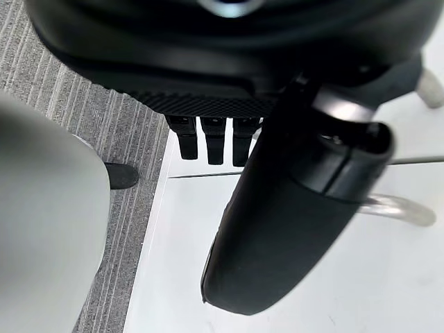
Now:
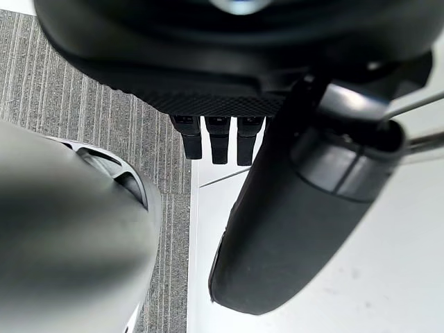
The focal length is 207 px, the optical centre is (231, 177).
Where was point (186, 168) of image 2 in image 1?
[158, 155]
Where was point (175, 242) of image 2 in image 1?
[133, 225]
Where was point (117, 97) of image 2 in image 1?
hidden
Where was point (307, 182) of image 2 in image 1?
on the gripper
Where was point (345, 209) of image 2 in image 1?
on the gripper
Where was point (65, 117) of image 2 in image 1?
[40, 78]
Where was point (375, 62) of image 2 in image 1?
on the gripper
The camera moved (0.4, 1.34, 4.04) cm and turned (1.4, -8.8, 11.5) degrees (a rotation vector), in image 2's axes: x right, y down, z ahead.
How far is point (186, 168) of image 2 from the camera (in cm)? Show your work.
Same point in image 1: (158, 155)
Lens distortion: small
Without the rotation = (158, 155) rotated by (-1.4, 8.8, -11.5) degrees = (190, 172)
Shift in x = 190 - 186 = 4 px, too small to triangulate
Estimated depth ≈ 61.5 cm
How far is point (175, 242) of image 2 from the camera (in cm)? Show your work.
Same point in image 1: (133, 225)
Lens distortion: small
Without the rotation = (133, 225) rotated by (-1.4, 8.8, -11.5) degrees = (180, 242)
Shift in x = 180 - 175 = 5 px, too small to triangulate
Estimated depth ≈ 58.3 cm
